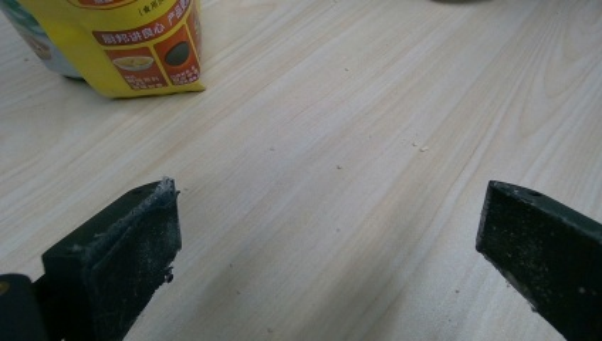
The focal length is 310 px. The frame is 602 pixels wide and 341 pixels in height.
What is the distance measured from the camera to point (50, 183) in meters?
0.13

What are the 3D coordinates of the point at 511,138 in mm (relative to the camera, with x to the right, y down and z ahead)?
(111, -17, 161)

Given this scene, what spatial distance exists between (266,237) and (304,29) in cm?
13.4

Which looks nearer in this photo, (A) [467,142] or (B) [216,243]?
(B) [216,243]

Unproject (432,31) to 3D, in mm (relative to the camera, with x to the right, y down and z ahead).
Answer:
(86, -91, 200)

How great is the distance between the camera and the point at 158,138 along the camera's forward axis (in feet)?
0.48

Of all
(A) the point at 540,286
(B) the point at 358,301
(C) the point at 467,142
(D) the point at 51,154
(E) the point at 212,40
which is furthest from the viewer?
(E) the point at 212,40

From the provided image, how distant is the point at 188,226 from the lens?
12.6 centimetres

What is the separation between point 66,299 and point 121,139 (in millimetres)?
106

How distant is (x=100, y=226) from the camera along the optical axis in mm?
61

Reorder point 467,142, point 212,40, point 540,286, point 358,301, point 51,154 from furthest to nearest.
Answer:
point 212,40
point 467,142
point 51,154
point 358,301
point 540,286

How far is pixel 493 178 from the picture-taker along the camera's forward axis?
148mm

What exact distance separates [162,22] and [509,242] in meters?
0.13

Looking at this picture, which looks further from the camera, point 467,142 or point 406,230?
point 467,142

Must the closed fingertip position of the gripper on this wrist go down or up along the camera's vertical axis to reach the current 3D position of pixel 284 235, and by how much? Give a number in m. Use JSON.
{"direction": "down", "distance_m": 0.019}

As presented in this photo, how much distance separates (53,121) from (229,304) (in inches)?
4.77

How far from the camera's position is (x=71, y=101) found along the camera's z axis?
0.15 meters

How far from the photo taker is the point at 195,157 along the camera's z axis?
142 millimetres

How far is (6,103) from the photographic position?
14.8 centimetres

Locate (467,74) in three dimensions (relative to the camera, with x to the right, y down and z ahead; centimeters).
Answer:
(9.9, -5.7, 18.3)

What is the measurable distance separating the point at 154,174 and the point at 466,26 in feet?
0.70

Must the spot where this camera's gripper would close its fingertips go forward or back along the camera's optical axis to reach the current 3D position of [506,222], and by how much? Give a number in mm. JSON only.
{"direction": "back", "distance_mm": 37}

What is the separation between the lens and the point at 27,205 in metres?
0.13

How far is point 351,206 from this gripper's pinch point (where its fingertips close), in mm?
27

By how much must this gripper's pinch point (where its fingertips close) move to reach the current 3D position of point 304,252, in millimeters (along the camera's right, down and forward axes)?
(-8, 25, 11)

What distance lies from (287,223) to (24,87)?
0.491ft
